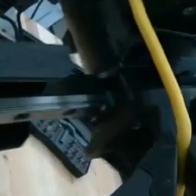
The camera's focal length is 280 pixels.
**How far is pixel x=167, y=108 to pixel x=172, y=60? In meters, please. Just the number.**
0.030

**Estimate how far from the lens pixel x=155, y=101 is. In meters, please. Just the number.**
0.117

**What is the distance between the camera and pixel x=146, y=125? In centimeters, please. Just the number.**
12.3

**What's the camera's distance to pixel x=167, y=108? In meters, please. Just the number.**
0.120

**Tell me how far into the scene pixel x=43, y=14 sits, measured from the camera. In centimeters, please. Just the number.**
179.6

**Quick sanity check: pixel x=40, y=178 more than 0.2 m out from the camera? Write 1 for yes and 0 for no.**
1

